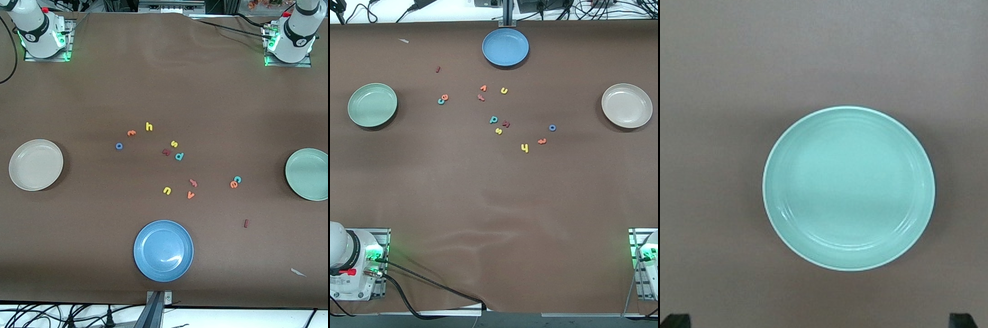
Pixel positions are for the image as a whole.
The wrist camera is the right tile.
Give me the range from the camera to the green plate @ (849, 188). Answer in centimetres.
51.9 centimetres
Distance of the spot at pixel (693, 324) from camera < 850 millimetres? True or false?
True
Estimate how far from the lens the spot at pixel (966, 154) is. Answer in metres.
0.500 metres
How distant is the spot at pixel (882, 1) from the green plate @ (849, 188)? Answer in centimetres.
21.4 centimetres
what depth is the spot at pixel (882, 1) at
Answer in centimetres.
46.9 centimetres
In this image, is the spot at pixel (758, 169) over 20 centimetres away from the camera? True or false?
True
